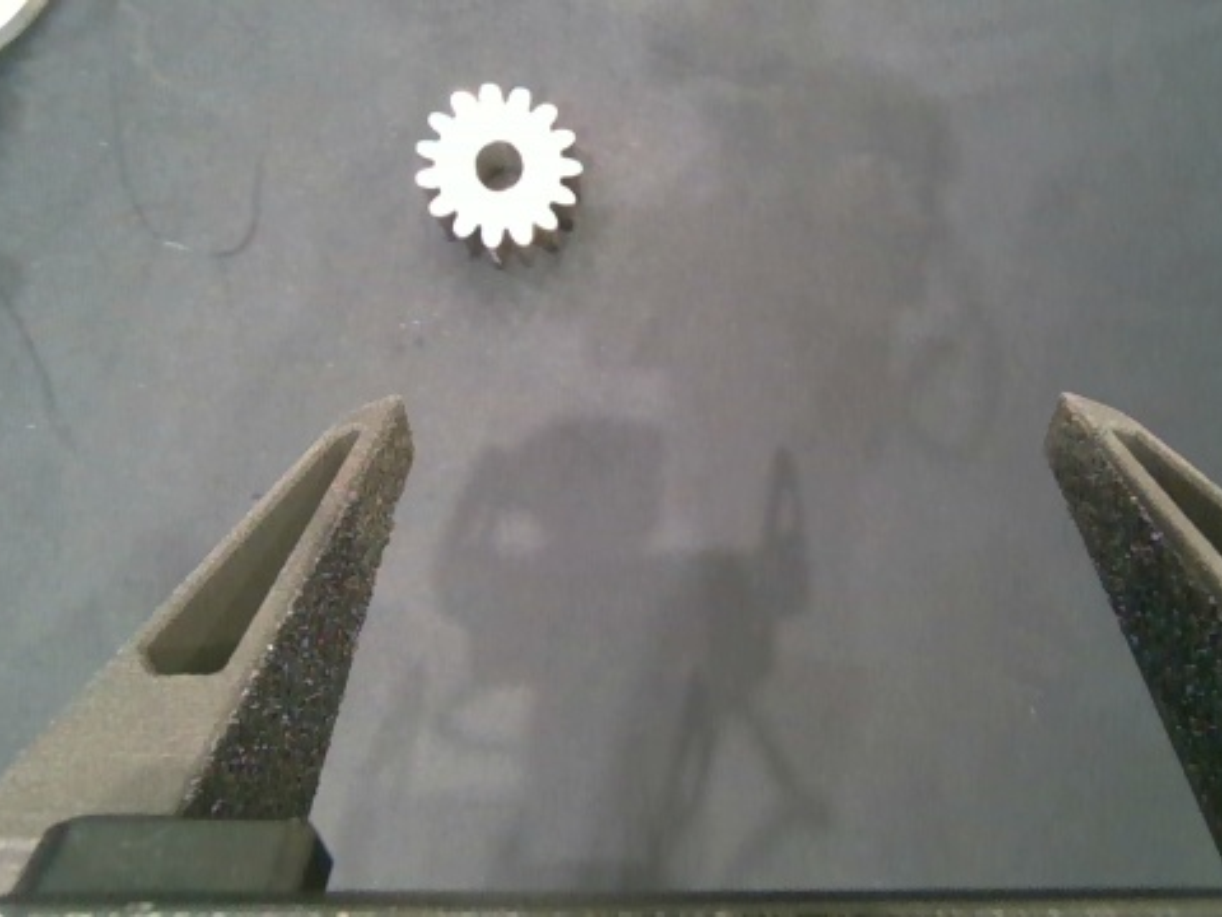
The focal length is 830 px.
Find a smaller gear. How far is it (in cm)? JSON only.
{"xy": [502, 174], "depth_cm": 27.4}
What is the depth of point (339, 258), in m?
0.279
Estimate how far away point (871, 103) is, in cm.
29.0
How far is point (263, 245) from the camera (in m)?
0.277
